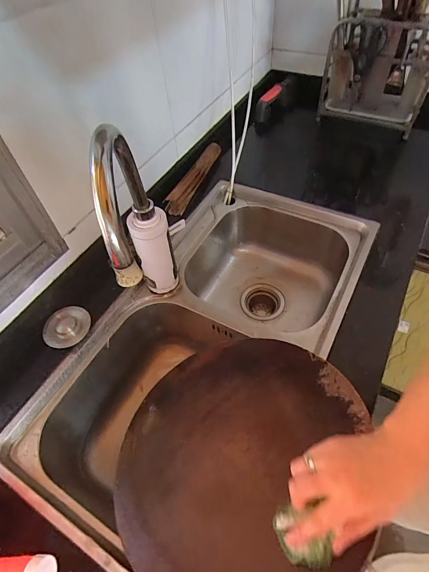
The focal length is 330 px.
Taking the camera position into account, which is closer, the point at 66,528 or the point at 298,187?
the point at 66,528

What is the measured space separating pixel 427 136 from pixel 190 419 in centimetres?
97.7

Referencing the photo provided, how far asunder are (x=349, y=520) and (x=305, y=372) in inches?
7.67

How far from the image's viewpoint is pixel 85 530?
0.43 meters

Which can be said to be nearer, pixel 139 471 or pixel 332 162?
pixel 139 471

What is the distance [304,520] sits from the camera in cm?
34.3

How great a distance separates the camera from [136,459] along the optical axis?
1.579ft

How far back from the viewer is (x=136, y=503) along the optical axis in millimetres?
438

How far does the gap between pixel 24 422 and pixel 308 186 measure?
3.480 feet

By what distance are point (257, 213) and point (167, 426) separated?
1.767 ft

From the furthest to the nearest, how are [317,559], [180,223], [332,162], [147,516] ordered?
[332,162], [180,223], [147,516], [317,559]

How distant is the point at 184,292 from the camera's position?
663mm

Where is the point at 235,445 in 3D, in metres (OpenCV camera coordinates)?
(0.029, 0.217, 0.448)

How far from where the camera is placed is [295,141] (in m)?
1.03

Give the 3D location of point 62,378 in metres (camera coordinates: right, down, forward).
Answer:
(-0.261, 0.159, 0.566)

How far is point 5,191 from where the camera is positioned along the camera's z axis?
48.7 cm

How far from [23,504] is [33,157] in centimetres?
49.9

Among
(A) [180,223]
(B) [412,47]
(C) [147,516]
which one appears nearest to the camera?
(C) [147,516]

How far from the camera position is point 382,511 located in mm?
316

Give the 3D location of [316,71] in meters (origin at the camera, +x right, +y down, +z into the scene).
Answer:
(0.342, -0.721, 1.109)

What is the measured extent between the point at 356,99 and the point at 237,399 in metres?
0.88

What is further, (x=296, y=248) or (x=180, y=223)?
(x=296, y=248)

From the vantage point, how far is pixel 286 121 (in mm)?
997
